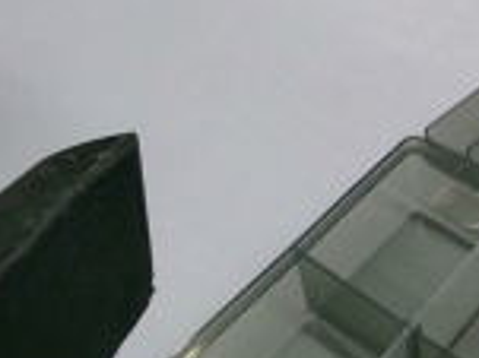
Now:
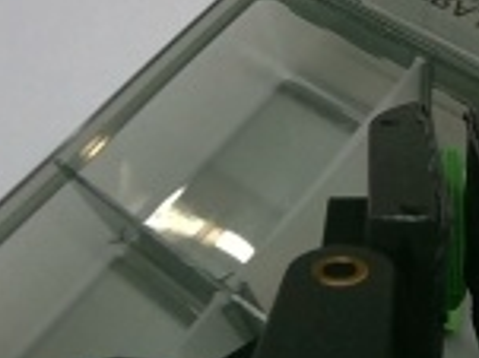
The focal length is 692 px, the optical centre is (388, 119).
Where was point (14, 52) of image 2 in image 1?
[225, 184]
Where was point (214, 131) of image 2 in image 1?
[371, 242]
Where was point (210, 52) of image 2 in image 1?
[380, 187]
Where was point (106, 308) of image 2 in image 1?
[301, 356]
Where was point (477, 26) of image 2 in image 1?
out of view
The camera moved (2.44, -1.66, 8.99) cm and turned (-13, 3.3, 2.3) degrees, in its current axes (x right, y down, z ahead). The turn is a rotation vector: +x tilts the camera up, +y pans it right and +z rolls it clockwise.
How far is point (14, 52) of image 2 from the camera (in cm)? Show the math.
Match in image 1: (225, 184)
Lens distortion: small
With the camera's turn undone = (225, 184) rotated by (13, -3.3, -2.3) degrees = (181, 34)
Disparity in x = 181 - 14 = 167 px
Pixels from centre = 181 - 388 = -207 px
Depth = (focal length × move right - pixels from centre × move ahead) / disparity = (692 × 2.44 - (-207) × 8.99) / 167 = (1688.48 - (-1860.93)) / 167 = 3549.41 / 167 = 21.3 cm
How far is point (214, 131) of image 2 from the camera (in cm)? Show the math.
Match in image 1: (371, 242)
Lens distortion: small
With the camera's turn undone = (371, 242) rotated by (13, -3.3, -2.3) degrees = (333, 85)
Disparity in x = 333 - 214 = 119 px
Pixels from centre = 333 - 388 = -55 px
Depth = (focal length × move right - pixels from centre × move ahead) / disparity = (692 × 2.44 - (-55) × 8.99) / 119 = (1688.48 - (-494.45)) / 119 = 2182.93 / 119 = 18.3 cm
